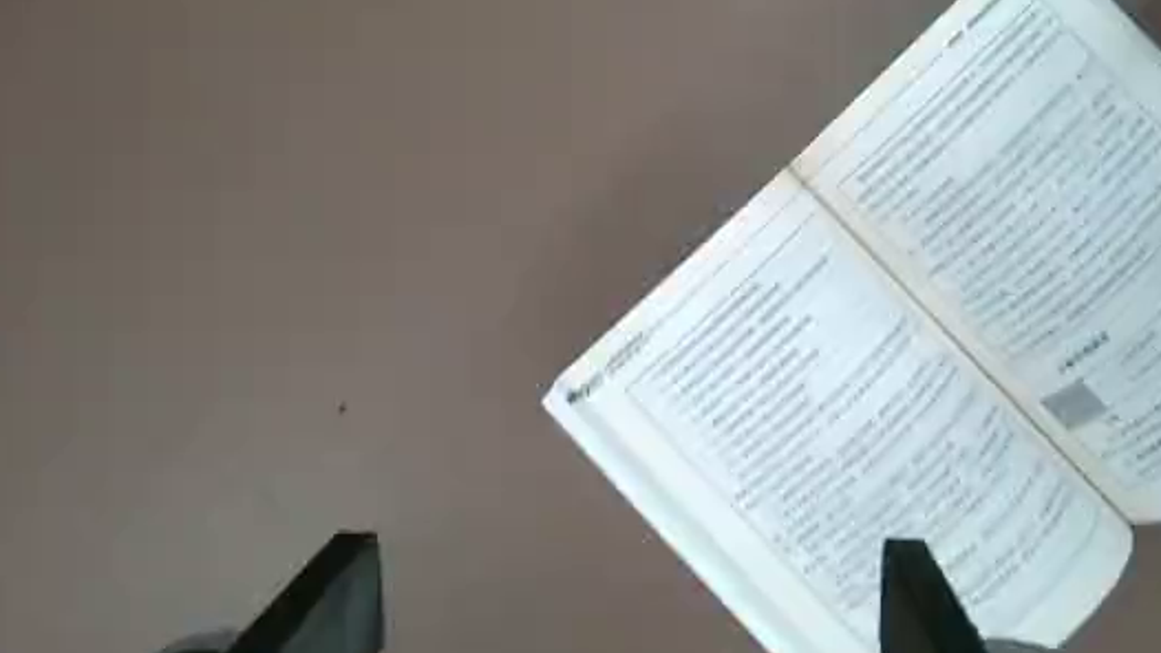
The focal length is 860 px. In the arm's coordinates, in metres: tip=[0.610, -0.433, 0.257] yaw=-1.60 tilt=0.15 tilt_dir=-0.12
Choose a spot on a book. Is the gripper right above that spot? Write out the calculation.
Book: at (965, 305)
Going straight down, the gripper lands at: (664, 397)
Offset right in the image ≈ 0.139 m
Offset up in the image ≈ 0.040 m
Image right, in the arm's axes = (cos(yaw), sin(yaw)) = (cos(-1.60), sin(-1.60)) = (-0.029, -1.000)
Image up, in the arm's axes = (-sin(yaw), cos(yaw)) = (1.000, -0.029)
Move = offset right * image right + offset up * image up = 0.139 * (-0.029, -1.000) + 0.040 * (1.000, -0.029) = (0.036, -0.140) m
Target = tip + move = (0.610, -0.433) + (0.036, -0.140) = (0.646, -0.573) m
Length of the move = sqrt(0.036^2 + (-0.140)^2) = 0.145 m
Lined up (within 0.02 m)? 0.145 >= 0.02, so no
